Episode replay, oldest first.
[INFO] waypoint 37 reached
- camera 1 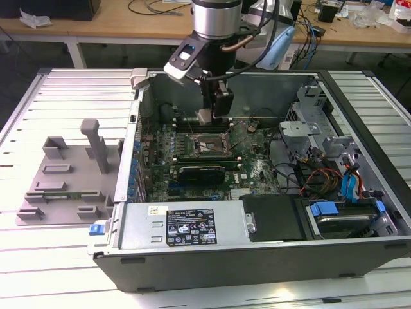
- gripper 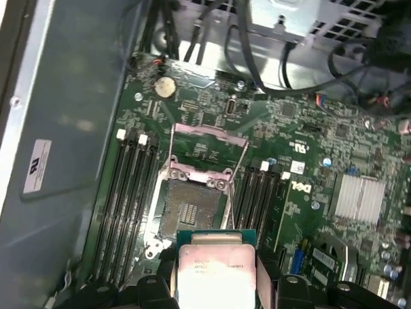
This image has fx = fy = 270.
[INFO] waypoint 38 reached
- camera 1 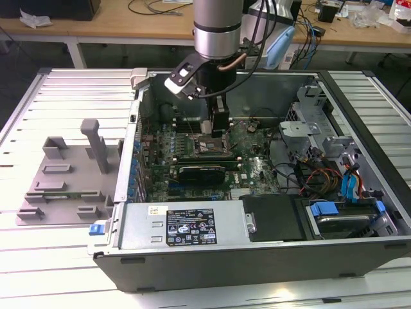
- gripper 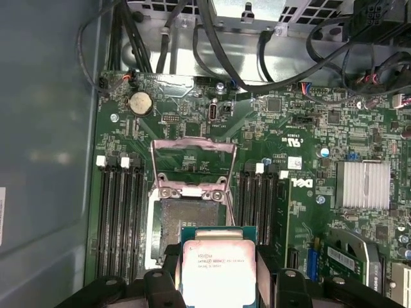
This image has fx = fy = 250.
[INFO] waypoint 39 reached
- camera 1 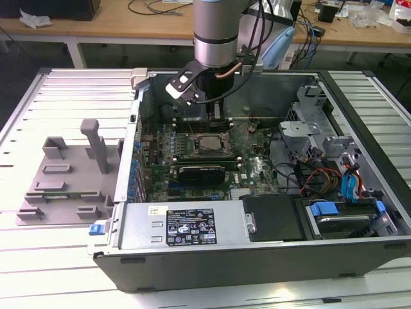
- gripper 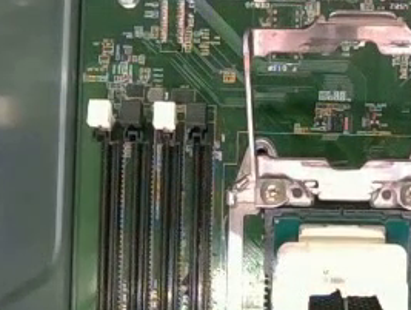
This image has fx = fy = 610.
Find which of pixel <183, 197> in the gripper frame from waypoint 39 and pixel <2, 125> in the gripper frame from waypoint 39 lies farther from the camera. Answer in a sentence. For pixel <183, 197> in the gripper frame from waypoint 39 versus pixel <2, 125> in the gripper frame from waypoint 39, the deeper object is pixel <183, 197> in the gripper frame from waypoint 39.
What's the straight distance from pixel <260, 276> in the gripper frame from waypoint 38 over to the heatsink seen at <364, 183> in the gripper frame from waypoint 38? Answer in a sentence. From pixel <260, 276> in the gripper frame from waypoint 38 to the heatsink seen at <364, 183> in the gripper frame from waypoint 38 it is 15.9 cm.
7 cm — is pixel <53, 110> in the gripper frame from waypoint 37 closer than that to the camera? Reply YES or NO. NO
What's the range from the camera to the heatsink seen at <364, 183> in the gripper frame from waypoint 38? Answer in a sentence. The heatsink seen at <364, 183> in the gripper frame from waypoint 38 is at a depth of 23.0 cm.
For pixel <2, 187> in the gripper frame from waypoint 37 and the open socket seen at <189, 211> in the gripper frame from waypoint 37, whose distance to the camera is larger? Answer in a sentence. Of pixel <2, 187> in the gripper frame from waypoint 37 and the open socket seen at <189, 211> in the gripper frame from waypoint 37, the one with the larger depth is the open socket seen at <189, 211> in the gripper frame from waypoint 37.
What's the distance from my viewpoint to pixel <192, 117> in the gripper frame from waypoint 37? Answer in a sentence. The depth of pixel <192, 117> in the gripper frame from waypoint 37 is 26.6 cm.
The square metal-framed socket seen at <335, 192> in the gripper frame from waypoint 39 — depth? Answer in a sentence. The square metal-framed socket seen at <335, 192> in the gripper frame from waypoint 39 appears at a camera distance of 20.0 cm.
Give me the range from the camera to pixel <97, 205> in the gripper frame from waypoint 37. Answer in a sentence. Pixel <97, 205> in the gripper frame from waypoint 37 sits 25.9 cm from the camera.
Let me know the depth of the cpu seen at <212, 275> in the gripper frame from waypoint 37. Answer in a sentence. The distance from the camera to the cpu seen at <212, 275> in the gripper frame from waypoint 37 is 14.1 cm.
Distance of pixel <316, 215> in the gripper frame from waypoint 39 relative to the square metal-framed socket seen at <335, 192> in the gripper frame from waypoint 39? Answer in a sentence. A string stretched from the square metal-framed socket seen at <335, 192> in the gripper frame from waypoint 39 to pixel <316, 215> in the gripper frame from waypoint 39 would measure 1.0 cm.
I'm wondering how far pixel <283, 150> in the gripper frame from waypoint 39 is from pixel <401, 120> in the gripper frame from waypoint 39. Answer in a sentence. Pixel <401, 120> in the gripper frame from waypoint 39 and pixel <283, 150> in the gripper frame from waypoint 39 sit about 4.1 cm from each other.
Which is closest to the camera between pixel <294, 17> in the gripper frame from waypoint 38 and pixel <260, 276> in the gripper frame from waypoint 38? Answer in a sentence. Between pixel <294, 17> in the gripper frame from waypoint 38 and pixel <260, 276> in the gripper frame from waypoint 38, the one closer to the camera is pixel <260, 276> in the gripper frame from waypoint 38.
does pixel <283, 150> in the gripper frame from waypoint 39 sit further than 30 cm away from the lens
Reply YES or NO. NO
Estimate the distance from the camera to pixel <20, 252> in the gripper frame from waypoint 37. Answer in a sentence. The camera's distance to pixel <20, 252> in the gripper frame from waypoint 37 comes out to 15.6 cm.
